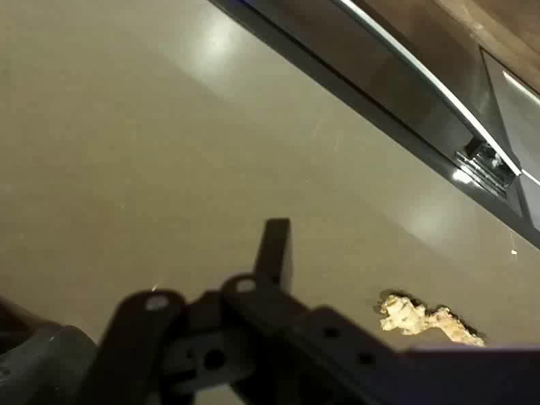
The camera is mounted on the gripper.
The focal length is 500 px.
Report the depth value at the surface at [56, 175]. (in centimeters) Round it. 52
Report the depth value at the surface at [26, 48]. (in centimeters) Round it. 45
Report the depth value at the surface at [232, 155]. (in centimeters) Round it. 46
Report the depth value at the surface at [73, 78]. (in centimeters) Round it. 45
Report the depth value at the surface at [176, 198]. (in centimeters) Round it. 50
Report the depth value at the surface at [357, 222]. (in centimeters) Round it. 46
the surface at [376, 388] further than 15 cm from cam No.
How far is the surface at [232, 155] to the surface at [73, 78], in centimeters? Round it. 15
